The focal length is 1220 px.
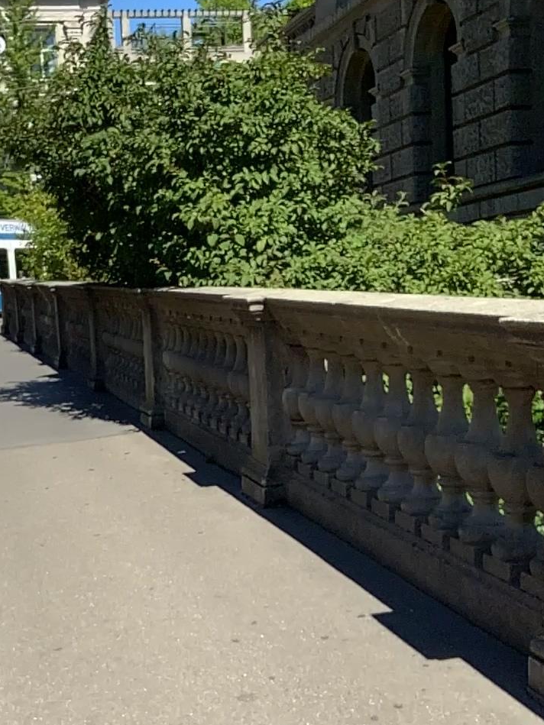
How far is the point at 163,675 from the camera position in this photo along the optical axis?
376 cm

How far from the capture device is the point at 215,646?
4.02 metres

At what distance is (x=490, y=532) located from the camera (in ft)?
13.4

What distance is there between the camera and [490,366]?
391 centimetres

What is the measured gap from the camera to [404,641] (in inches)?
158
